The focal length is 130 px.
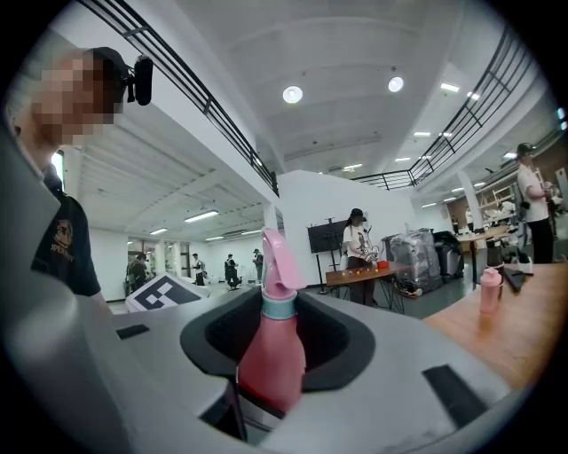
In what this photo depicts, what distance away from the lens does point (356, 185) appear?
9.869 feet

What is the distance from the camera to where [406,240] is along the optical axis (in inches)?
63.11

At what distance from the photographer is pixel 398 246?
1.751 meters

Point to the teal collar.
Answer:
(278, 306)

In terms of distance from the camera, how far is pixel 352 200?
2974mm

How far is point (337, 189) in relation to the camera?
3.136 meters
